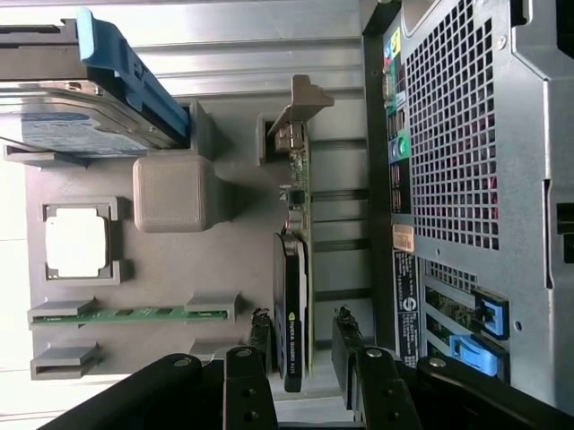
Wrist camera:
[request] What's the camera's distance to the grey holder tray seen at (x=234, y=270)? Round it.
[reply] roughly 27 cm
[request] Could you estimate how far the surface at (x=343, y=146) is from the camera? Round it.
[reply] roughly 28 cm
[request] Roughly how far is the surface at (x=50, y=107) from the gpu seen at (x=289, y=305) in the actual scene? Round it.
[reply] roughly 15 cm
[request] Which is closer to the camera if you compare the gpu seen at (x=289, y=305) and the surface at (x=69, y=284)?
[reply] the gpu seen at (x=289, y=305)
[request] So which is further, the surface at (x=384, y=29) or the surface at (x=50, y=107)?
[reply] the surface at (x=384, y=29)
